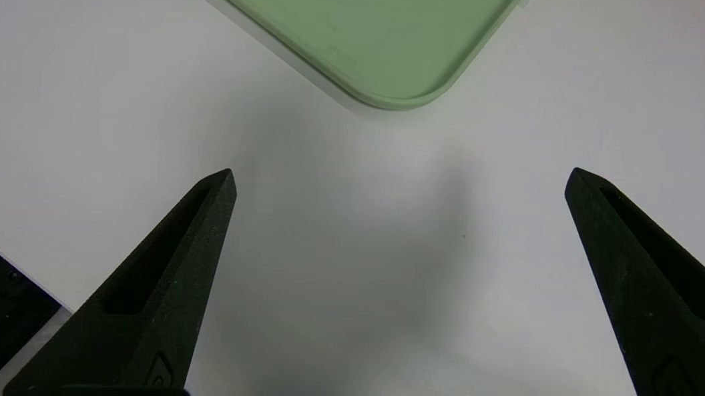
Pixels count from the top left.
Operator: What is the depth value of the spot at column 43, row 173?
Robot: About 18.0 centimeters
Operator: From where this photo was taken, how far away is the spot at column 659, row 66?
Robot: About 23.9 centimeters
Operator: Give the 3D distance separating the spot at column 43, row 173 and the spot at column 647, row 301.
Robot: About 21.1 centimeters
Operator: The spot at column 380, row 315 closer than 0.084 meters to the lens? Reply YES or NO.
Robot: NO
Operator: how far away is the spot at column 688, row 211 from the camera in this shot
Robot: About 21.7 centimeters
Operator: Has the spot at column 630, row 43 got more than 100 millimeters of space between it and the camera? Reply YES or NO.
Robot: YES
